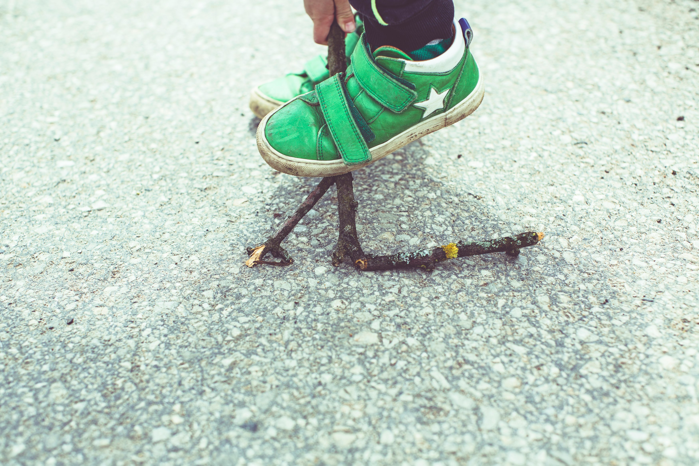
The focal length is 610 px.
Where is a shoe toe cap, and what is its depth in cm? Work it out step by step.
Location: (294, 130)
Edge pixels: (291, 156), (298, 98)
Apparent size = sqrt((298 - 291)^2 + (156 - 98)^2) = 58 px
Real size ≈ 4.6 cm
Depth = focal length * real size / apparent size = 610 * 4.6 / 58 = 48.4 cm
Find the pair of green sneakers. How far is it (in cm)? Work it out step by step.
Location: (363, 106)
Edge pixels: (258, 140), (477, 71)
Apparent size = sqrt((477 - 258)^2 + (140 - 71)^2) = 230 px
Real size ≈ 18.1 cm
Depth = focal length * real size / apparent size = 610 * 18.1 / 230 = 48.0 cm
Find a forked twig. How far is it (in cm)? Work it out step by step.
Location: (350, 217)
Edge pixels: (314, 188), (516, 255)
Apparent size = sqrt((516 - 314)^2 + (255 - 188)^2) = 213 px
Real size ≈ 16.7 cm
Depth = focal length * real size / apparent size = 610 * 16.7 / 213 = 47.8 cm
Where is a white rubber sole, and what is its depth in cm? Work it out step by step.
Location: (377, 150)
Edge pixels: (270, 165), (479, 104)
Apparent size = sqrt((479 - 270)^2 + (165 - 104)^2) = 218 px
Real size ≈ 17.8 cm
Depth = focal length * real size / apparent size = 610 * 17.8 / 218 = 49.8 cm
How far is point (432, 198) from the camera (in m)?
0.559
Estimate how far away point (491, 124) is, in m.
0.649
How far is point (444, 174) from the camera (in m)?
0.587
